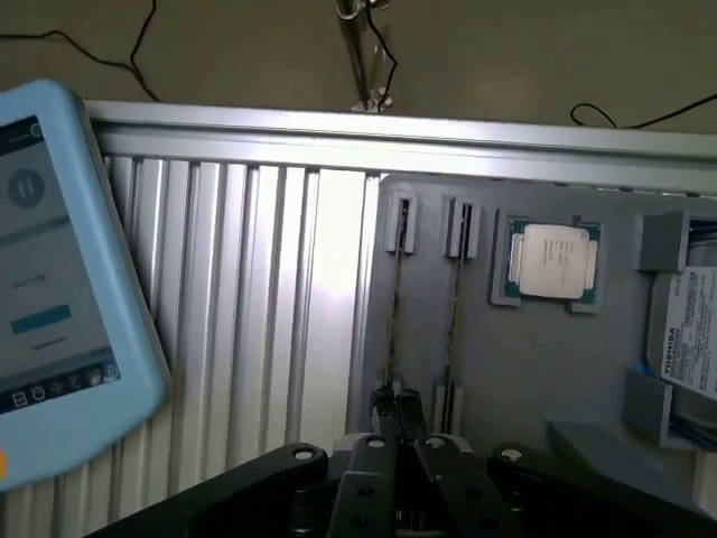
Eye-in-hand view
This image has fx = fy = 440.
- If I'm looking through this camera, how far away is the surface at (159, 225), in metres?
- Roughly 0.286m
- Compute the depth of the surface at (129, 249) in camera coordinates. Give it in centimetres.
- Roughly 28.9cm
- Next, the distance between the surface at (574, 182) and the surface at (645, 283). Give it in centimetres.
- Roughly 7.4cm
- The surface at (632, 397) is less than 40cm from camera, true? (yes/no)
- Yes
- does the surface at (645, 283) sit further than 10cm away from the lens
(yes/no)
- Yes
